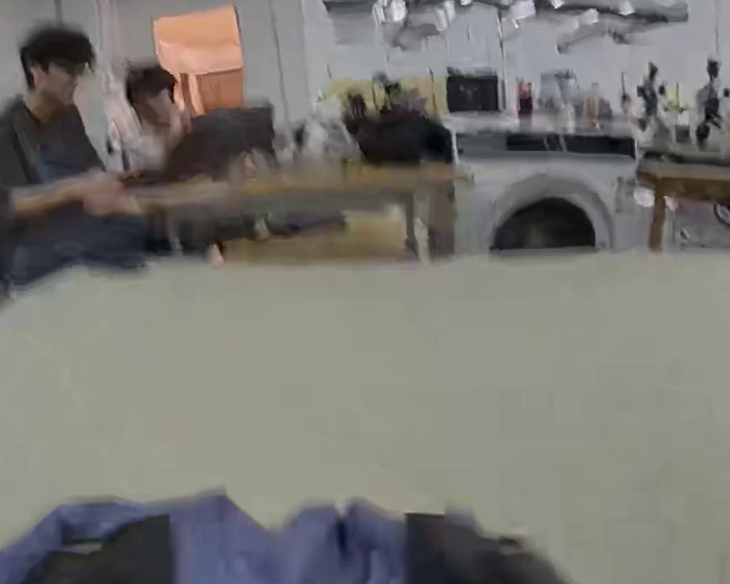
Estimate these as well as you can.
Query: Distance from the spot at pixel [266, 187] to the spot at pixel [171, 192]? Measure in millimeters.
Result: Around 271mm, point to point.
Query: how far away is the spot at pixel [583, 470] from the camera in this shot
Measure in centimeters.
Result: Roughly 45.2cm.
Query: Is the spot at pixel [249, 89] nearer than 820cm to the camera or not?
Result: Yep.
